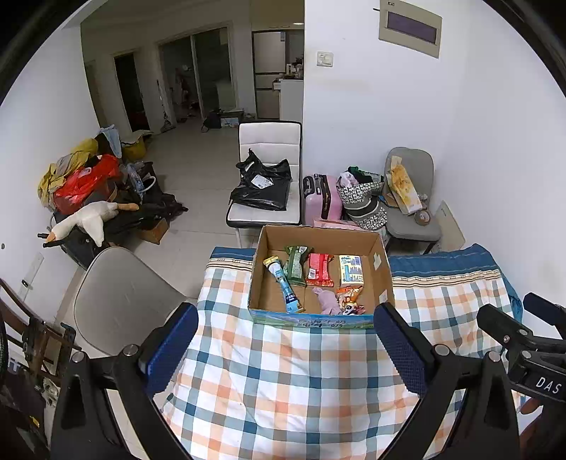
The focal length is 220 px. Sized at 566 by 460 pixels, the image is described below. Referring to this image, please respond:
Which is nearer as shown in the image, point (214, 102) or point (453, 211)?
point (453, 211)

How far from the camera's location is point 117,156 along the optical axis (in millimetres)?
1592

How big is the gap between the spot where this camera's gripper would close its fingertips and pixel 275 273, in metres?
0.44

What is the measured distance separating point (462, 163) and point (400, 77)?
1.995 ft

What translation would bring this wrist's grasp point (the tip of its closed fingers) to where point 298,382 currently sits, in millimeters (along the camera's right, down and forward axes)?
(29, 285, 282)

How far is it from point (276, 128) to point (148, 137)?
12.401 feet

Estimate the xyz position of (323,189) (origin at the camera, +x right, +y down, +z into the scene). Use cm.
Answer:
(22.9, -30.5, 126.6)

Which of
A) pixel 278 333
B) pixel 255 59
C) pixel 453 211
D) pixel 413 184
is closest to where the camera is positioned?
pixel 278 333

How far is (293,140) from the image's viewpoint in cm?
122.7

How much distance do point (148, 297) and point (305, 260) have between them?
24.07 inches

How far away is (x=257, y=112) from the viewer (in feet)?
11.28

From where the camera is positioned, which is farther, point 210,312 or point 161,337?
point 210,312

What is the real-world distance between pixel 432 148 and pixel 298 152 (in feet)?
3.00

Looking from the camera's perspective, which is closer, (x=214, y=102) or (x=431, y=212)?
(x=431, y=212)

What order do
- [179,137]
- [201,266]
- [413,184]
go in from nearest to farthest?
[413,184]
[201,266]
[179,137]

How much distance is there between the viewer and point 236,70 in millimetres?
2795

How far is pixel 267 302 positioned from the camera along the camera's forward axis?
0.55m

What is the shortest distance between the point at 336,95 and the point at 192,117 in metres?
4.29

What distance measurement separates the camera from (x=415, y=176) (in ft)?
3.97

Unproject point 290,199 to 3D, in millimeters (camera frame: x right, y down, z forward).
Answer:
(36, -248, 1304)

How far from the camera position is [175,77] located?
318.7cm

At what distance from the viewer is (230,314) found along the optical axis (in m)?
0.52

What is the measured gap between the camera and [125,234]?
1691mm

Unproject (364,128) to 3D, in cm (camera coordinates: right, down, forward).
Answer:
(47.8, -67.3, 112.8)

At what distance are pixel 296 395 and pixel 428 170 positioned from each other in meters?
1.47

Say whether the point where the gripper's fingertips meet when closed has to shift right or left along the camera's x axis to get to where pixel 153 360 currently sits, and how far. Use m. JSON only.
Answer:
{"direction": "left", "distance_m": 0.050}

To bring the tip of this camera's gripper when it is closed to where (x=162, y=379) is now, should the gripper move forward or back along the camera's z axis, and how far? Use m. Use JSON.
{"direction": "back", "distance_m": 0.066}
